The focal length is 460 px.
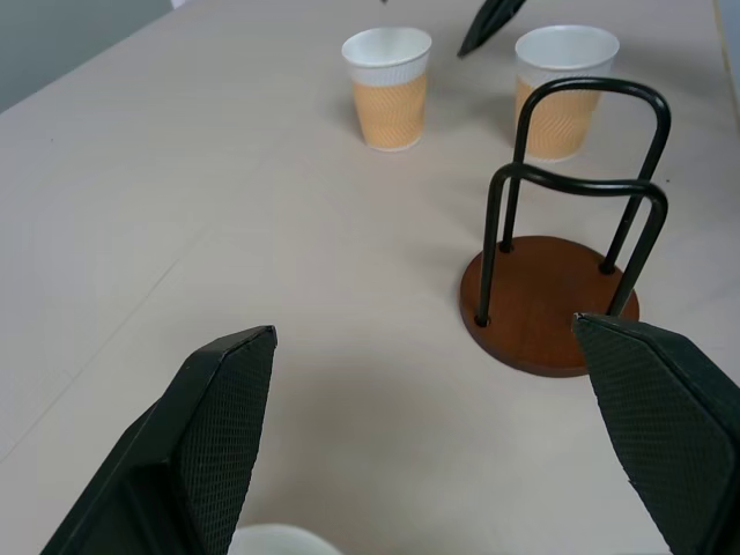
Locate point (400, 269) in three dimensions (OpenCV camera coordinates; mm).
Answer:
(20, -6, 305)

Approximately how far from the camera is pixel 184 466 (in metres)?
0.062

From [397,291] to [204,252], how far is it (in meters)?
0.150

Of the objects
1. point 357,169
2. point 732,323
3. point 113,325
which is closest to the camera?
point 732,323

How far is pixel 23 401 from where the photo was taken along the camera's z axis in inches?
10.82

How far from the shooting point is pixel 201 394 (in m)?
0.068

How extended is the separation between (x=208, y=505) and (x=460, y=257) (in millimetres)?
259

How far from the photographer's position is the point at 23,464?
0.820 ft

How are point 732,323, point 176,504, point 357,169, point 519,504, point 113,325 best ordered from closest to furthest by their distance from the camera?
point 176,504
point 519,504
point 732,323
point 113,325
point 357,169

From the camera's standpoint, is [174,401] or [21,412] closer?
[174,401]

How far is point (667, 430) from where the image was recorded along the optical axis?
0.070 m

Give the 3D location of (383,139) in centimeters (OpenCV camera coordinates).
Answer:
(1.1, -12.1, 39.2)

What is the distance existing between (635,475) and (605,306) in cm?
20.0

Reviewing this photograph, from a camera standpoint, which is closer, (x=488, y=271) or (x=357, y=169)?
(x=488, y=271)

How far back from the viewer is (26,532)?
0.748 feet

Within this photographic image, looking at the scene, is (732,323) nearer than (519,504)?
No

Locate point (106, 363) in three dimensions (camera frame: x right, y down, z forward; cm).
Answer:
(-16.6, 5.3, 28.6)

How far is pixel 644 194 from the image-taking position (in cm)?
16.5

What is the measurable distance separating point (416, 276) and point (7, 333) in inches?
11.11

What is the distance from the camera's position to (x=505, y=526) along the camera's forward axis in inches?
7.93

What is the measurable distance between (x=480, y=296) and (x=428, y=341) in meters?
0.044

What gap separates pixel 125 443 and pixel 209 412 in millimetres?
12

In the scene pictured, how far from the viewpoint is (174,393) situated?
0.230 ft
